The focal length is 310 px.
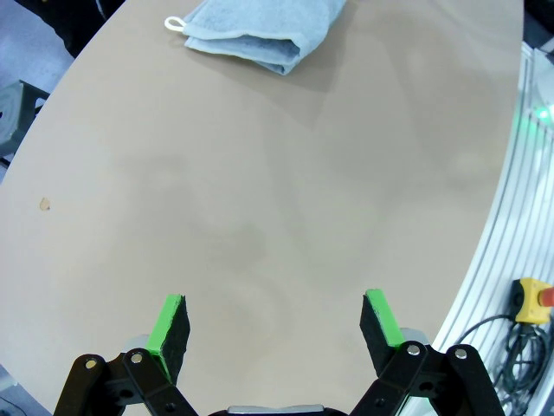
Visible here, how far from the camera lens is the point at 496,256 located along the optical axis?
47.1 centimetres

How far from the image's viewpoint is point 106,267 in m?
0.314

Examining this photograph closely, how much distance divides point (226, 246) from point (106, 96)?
0.245 metres

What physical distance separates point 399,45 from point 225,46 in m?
0.232

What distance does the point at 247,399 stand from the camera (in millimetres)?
302

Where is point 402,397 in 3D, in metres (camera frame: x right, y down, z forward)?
(0.036, 0.053, 0.075)

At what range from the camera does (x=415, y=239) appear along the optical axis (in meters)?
0.332

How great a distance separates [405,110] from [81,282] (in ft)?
1.436

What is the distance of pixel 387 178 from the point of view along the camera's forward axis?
33.9 centimetres

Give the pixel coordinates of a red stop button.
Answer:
(543, 296)

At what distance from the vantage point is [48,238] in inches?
12.38

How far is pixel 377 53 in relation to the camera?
36.0cm

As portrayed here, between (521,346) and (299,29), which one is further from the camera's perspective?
(521,346)

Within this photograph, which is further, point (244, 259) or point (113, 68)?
point (113, 68)

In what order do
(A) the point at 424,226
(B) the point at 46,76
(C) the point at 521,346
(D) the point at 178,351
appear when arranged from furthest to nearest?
(B) the point at 46,76, (C) the point at 521,346, (A) the point at 424,226, (D) the point at 178,351

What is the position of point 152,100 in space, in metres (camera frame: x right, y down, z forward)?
(-0.147, -0.134, 0.340)

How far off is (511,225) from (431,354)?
0.548 m

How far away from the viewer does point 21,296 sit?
30.3cm

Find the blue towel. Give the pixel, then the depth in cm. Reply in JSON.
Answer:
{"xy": [260, 30], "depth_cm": 34.3}
